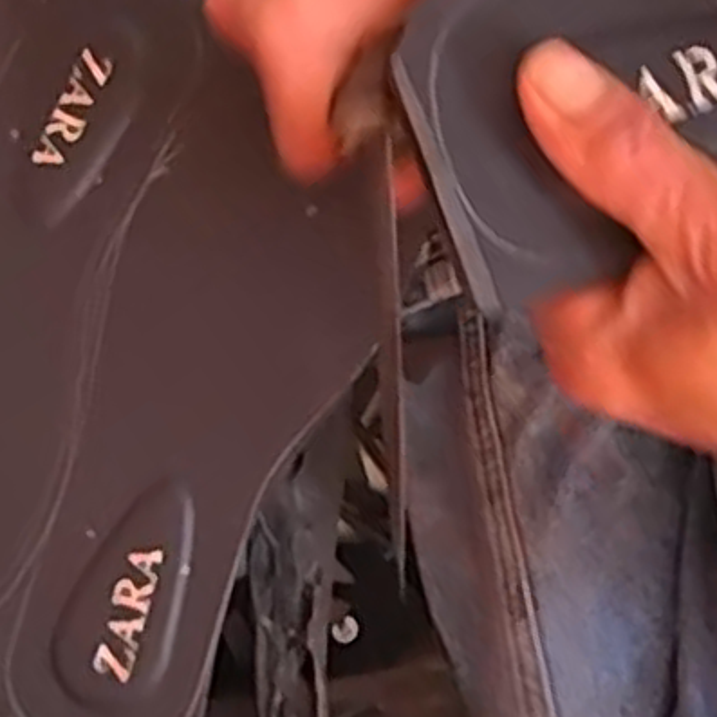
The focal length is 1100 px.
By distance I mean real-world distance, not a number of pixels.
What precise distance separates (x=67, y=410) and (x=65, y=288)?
44 mm

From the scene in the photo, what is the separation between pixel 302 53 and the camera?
0.833ft

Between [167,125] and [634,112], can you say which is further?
[167,125]

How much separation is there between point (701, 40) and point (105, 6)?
0.756ft

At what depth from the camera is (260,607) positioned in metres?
0.427

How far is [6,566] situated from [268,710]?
10.7 centimetres

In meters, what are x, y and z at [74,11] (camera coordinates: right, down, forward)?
(-0.104, -0.126, 0.387)

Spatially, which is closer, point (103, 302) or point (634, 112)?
point (634, 112)

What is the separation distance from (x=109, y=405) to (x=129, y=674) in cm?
9.1

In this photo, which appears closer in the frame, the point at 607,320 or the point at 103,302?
the point at 607,320

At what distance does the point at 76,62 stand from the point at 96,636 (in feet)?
0.665

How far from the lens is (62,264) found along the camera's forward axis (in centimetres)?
39.6

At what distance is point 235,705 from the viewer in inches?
17.01

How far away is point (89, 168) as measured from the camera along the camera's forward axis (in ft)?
1.284

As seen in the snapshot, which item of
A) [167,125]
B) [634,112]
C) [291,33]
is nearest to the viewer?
[634,112]

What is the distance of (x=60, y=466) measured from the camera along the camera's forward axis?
398 mm

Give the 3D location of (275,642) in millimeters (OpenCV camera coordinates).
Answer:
(-31, 103, 423)

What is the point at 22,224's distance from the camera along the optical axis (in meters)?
0.395

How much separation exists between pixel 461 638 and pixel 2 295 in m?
0.208

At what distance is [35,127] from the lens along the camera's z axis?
1.289ft

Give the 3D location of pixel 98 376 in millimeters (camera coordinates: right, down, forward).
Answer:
(-93, 5, 397)

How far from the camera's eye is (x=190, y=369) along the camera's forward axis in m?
0.397

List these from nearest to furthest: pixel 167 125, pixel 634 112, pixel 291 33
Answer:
pixel 634 112 → pixel 291 33 → pixel 167 125
